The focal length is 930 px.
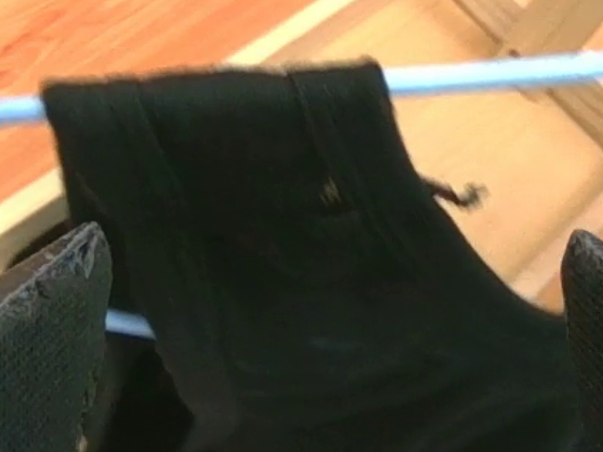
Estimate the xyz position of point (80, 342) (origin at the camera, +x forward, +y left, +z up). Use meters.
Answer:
(0.137, 0.032, -0.017)

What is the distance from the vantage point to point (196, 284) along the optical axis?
18.9 cm

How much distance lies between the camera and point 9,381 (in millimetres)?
108

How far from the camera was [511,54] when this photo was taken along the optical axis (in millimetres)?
658

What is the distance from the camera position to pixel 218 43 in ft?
2.098

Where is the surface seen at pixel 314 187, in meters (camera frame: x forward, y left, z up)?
(0.167, -0.002, 0.007)

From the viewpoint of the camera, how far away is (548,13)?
606 millimetres

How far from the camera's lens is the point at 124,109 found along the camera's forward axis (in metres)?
0.155

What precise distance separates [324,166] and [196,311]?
0.164 ft

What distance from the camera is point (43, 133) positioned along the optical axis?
1.927 ft

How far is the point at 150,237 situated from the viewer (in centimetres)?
17.8

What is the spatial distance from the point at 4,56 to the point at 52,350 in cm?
52.0

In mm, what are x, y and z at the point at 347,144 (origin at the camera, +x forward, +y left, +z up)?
(159, -8, 14)

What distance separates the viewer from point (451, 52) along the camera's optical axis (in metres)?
0.672
